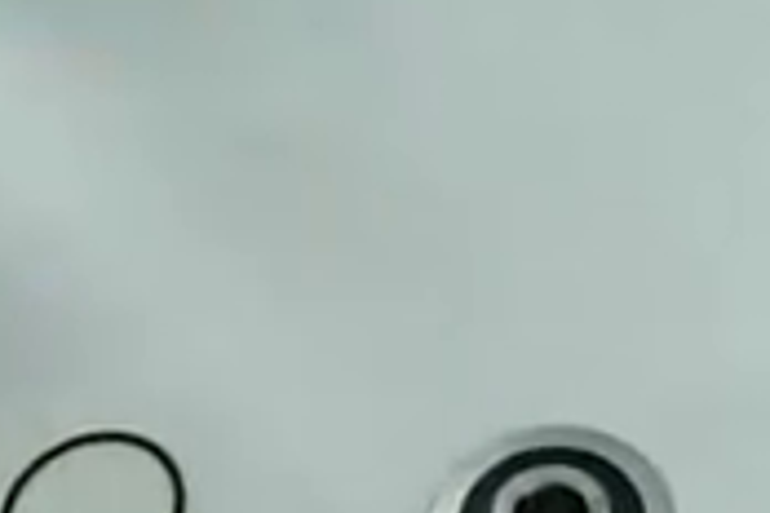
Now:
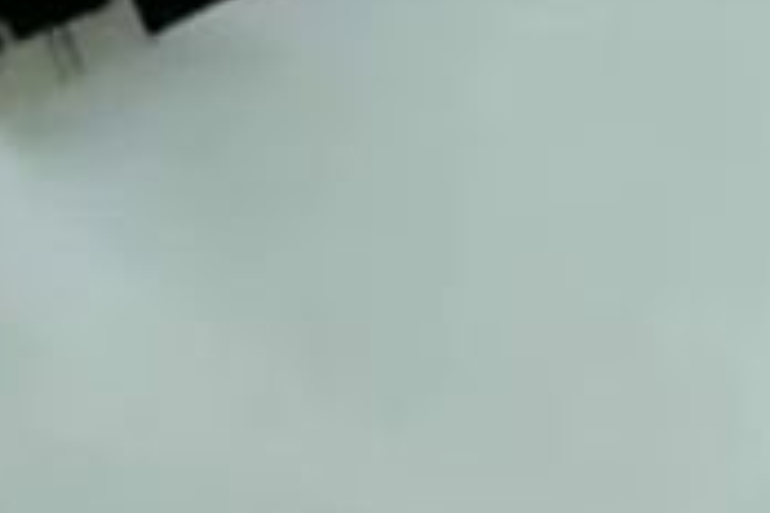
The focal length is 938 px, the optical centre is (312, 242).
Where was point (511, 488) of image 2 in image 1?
[413, 247]
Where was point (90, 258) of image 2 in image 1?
[33, 63]
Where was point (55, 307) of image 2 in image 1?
out of view
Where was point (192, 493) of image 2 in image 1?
[115, 252]
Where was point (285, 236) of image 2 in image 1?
[219, 41]
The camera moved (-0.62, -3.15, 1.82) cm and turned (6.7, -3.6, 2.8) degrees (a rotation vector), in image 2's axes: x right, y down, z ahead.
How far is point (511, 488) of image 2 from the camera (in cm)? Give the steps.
Same point in image 1: (413, 247)
Lens distortion: too large to triangulate
Depth by eye ≈ 21.5 cm
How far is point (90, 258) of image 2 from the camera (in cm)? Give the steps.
Same point in image 1: (33, 63)
Lens distortion: too large to triangulate
Depth by eye ≈ 36.8 cm
